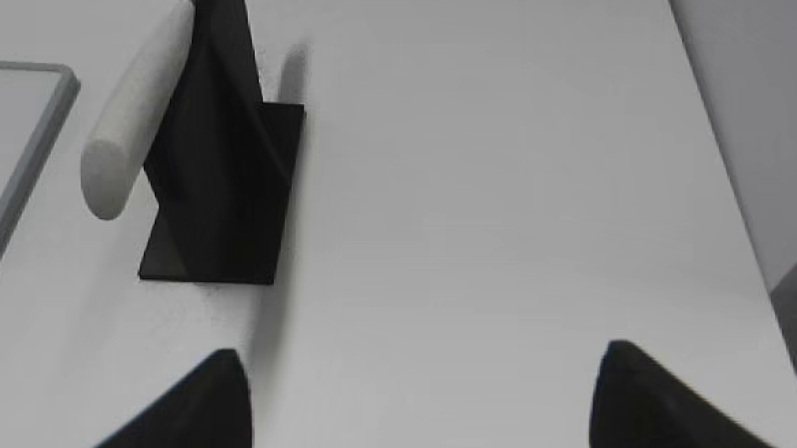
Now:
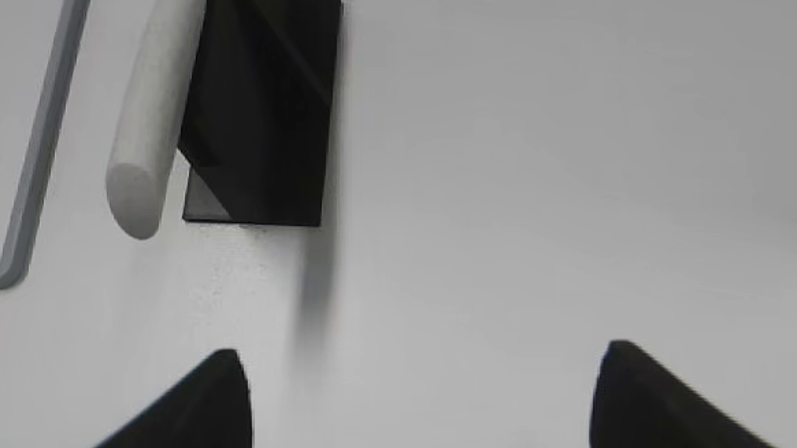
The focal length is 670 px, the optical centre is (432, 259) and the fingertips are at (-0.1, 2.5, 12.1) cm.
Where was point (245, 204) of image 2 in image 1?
[203, 258]
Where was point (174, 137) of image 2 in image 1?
[150, 135]
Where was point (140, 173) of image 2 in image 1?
[115, 149]
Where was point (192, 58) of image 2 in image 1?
[171, 87]
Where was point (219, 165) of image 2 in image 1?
[187, 202]
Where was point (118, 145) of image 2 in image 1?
[98, 127]
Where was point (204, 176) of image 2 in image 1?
[169, 217]
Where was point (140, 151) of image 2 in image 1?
[118, 132]
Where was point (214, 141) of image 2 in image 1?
[186, 177]
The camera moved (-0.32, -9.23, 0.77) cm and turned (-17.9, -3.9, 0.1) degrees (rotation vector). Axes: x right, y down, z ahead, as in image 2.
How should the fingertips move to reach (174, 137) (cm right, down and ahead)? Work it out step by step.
Same point in image 1: (150, 135)
Lens distortion: small
Without the rotation = (150, 135) rotated by (17.9, 3.9, -0.1) degrees = (173, -95)
Disparity in y = -95 - 137 = -232 px
Pixels from centre = -95 - 259 = -354 px
Depth = (focal length * move down - pixels from centre * move ahead) / disparity = (670 * (-9.23) - (-354) * 0.77) / (-232) = (-6184.1 - (-272.58)) / (-232) = -5911.52 / (-232) = 25.5 cm
Right of the camera = (x - centre x) * depth / focal length = (174 - 432) * 25.5 / 670 = -9.8 cm
Down from the camera = (y - centre y) * depth / focal length = (137 - 259) * 25.5 / 670 = -4.6 cm
Offset = (right, down, depth) - fingertips = (-9.8, -4.6, 25.5) - (-0.1, 2.5, 12.1) = (-9.7, -7.1, 13.4) cm
Would closing now pinch that exact spot? no
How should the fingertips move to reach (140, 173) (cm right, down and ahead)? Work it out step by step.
Same point in image 1: (115, 149)
Lens distortion: small
Without the rotation = (115, 149) rotated by (17.9, 3.9, -0.1) degrees = (139, -78)
Disparity in y = -78 - 173 = -251 px
Pixels from centre = -78 - 259 = -337 px
Depth = (focal length * move down - pixels from centre * move ahead) / disparity = (670 * (-9.23) - (-337) * 0.77) / (-251) = (-6184.1 - (-259.49)) / (-251) = -5924.61 / (-251) = 23.6 cm
Right of the camera = (x - centre x) * depth / focal length = (140 - 432) * 23.6 / 670 = -10.3 cm
Down from the camera = (y - centre y) * depth / focal length = (173 - 259) * 23.6 / 670 = -3.0 cm
Offset = (right, down, depth) - fingertips = (-10.3, -3.0, 23.6) - (-0.1, 2.5, 12.1) = (-10.2, -5.5, 11.5) cm
Would closing now pinch that exact spot? no
